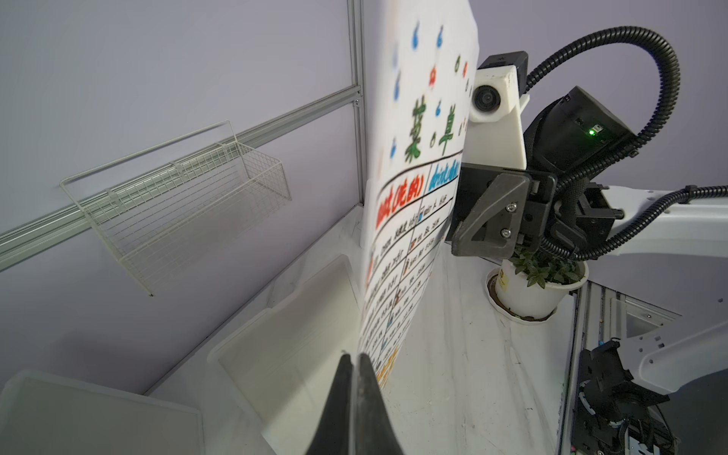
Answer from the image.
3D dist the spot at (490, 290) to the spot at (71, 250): 0.859 meters
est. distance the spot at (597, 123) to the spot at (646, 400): 0.452 meters
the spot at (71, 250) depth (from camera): 0.397 meters
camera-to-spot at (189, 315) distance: 0.602 meters
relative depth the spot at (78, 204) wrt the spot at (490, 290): -0.316 meters
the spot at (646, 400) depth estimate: 0.392 meters
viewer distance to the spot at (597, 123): 0.209 meters
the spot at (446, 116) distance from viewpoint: 0.103 meters
